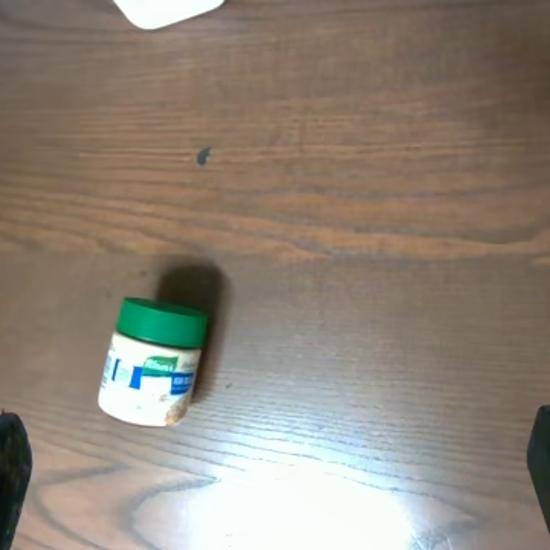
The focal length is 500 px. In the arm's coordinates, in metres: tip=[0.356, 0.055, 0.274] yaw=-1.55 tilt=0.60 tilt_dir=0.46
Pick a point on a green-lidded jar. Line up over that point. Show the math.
Green-lidded jar: at (161, 329)
Going straight down, the gripper lands at: (377, 360)
Error right in the picture ≈ -0.145 m
Error up in the picture ≈ 0.021 m
Picture right, in the arm's axes = (cos(yaw), sin(yaw)) = (cos(-1.55), sin(-1.55)) = (0.021, -1.000)
Picture up, in the arm's axes = (-sin(yaw), cos(yaw)) = (1.000, 0.021)
Move = error right × picture right + error up × picture up = -0.145 × (0.021, -1.000) + 0.021 × (1.000, 0.021) = (0.018, 0.145) m
New position = tip + move = (0.356, 0.055) + (0.018, 0.145) = (0.374, 0.200) m
Distance to move = √(0.018² + 0.145²) = 0.146 m
Lined up already (within 0.02 m)? 0.146 ≥ 0.02, so no
